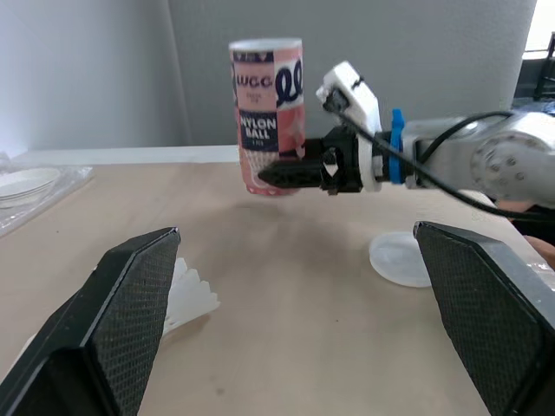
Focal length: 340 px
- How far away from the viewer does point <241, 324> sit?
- 10.4 in
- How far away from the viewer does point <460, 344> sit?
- 3.1 in
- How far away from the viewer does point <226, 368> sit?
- 9.1 in
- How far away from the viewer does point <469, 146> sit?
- 10.2 in
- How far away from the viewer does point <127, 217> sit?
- 17.0 in
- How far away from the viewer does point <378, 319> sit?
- 10.2 in
